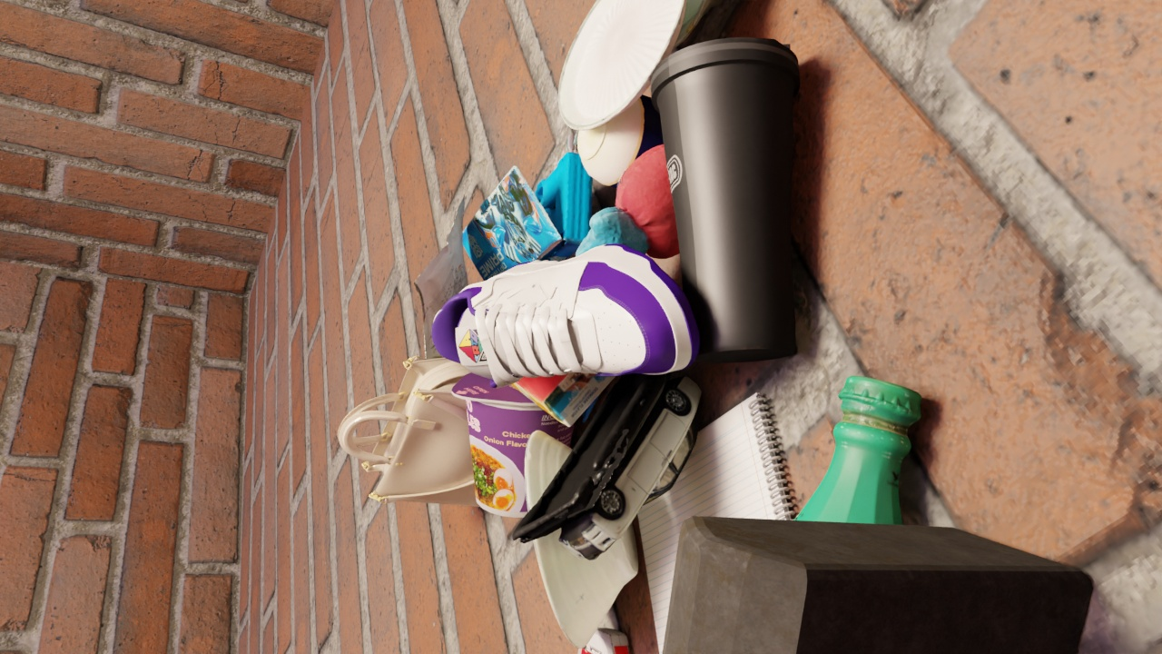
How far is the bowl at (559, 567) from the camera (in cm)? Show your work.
Edges: (537, 430), (595, 633)
Real size across the view ≈ 17.3 cm
Size in the image = √((595 - 537)² + (633 - 430)²) = 211 px
Focal length ≈ 830 px
Distance from the camera = focal length × real size / size in the image = 830 × 17.3 / 211 = 68.1 cm
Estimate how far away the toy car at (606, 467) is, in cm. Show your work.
Edges: (686, 377), (565, 548)
Real size across the view ≈ 15.5 cm
Size in the image = √((686 - 565)² + (548 - 377)²) = 209 px
Distance from the camera = focal length × real size / size in the image = 830 × 15.5 / 209 = 61.6 cm
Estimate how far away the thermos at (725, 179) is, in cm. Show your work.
Edges: (725, 38), (725, 361)
Real size across the view ≈ 22.8 cm
Size in the image = 361 - 38 = 323 px
Distance from the camera = focal length × real size / size in the image = 830 × 22.8 / 323 = 58.6 cm
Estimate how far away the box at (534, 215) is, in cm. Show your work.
Edges: (462, 232), (590, 199)
Real size across the view ≈ 13.9 cm
Size in the image = √((590 - 462)² + (232 - 199)²) = 132 px
Distance from the camera = focal length × real size / size in the image = 830 × 13.9 / 132 = 87.4 cm
